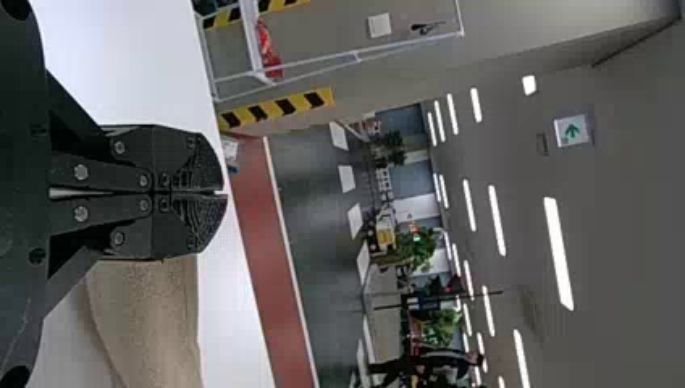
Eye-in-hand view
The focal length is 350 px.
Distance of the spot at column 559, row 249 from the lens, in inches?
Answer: The spot at column 559, row 249 sits about 149.7in away.
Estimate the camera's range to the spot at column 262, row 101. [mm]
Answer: Depth: 2187mm.
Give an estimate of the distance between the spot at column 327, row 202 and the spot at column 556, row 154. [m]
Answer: Estimated: 2.985m.
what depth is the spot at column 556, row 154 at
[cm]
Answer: It's about 350.4cm away.
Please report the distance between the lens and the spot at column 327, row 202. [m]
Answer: 5.213m or so.
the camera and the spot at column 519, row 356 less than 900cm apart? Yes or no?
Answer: yes
